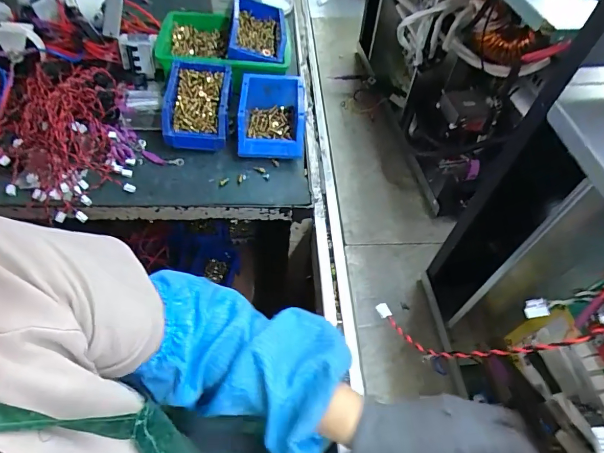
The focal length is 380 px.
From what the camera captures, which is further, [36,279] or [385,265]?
[385,265]

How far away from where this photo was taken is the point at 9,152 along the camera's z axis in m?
0.601

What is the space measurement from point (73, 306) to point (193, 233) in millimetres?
784

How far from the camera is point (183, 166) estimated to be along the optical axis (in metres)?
0.647

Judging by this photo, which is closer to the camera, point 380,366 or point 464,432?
point 464,432

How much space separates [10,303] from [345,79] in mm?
759

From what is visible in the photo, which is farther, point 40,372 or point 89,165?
point 89,165

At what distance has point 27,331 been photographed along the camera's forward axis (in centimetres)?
19.6

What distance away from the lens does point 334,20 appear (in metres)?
1.032

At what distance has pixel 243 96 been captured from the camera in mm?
672

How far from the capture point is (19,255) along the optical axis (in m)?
0.211

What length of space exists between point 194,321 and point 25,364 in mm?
144

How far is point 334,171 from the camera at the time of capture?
2.240ft

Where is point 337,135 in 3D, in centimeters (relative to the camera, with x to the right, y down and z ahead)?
(7.2, -18.8, 79.2)

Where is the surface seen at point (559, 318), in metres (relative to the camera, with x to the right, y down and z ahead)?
(0.277, 0.099, 0.413)

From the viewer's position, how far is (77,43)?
73.7 cm

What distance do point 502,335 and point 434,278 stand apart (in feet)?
0.349

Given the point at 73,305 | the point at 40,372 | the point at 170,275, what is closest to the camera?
the point at 40,372

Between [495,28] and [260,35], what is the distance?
43.8 cm

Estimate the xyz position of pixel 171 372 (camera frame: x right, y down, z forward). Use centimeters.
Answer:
(-11.0, 12.3, 32.4)

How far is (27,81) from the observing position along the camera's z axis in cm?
65.2

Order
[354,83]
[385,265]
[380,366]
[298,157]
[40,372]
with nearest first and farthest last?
[40,372]
[380,366]
[385,265]
[298,157]
[354,83]

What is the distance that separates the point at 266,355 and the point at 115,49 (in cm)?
67.2
